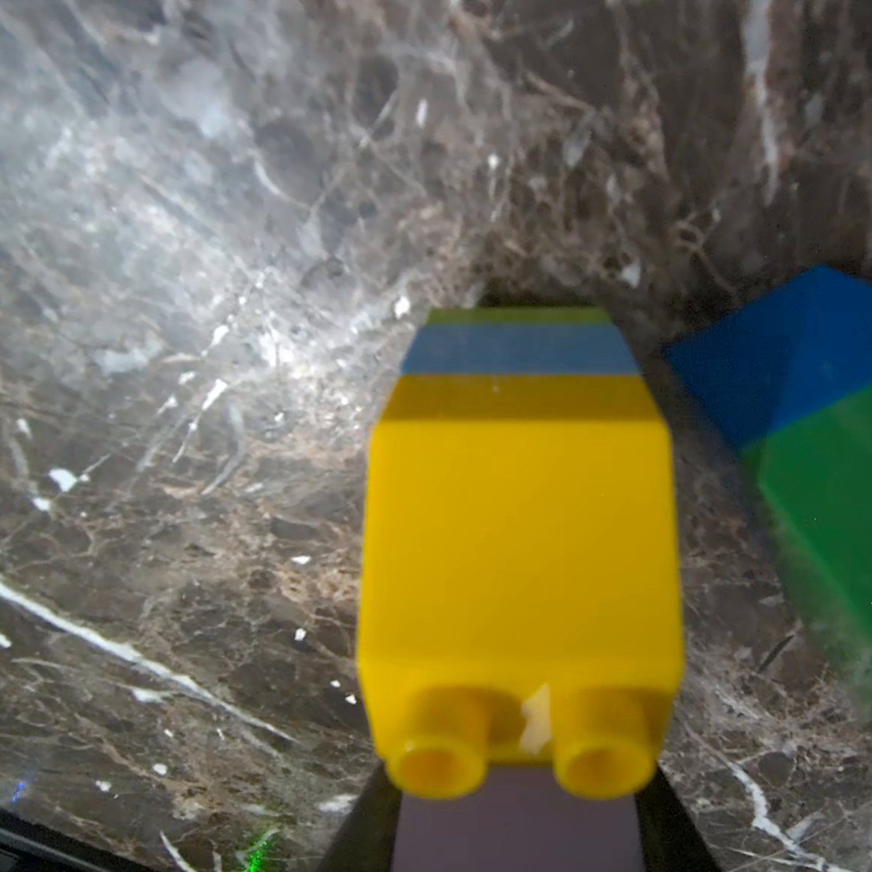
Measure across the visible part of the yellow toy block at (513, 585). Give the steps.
True size ≈ 3.2 cm
Edge pixels: (362, 585), (678, 587)
Apparent size = √((678 − 362)² + (587 − 585)²) = 316 px
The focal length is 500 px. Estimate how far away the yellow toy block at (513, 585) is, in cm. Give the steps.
Depth = focal length × true size ÷ apparent size = 500 × 3.2 ÷ 316 = 5.1 cm
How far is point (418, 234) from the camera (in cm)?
9.4
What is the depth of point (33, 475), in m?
0.119
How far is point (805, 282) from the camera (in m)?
0.094
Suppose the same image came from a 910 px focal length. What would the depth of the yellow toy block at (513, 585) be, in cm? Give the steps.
Depth = focal length × true size ÷ apparent size = 910 × 3.2 ÷ 316 = 9.2 cm
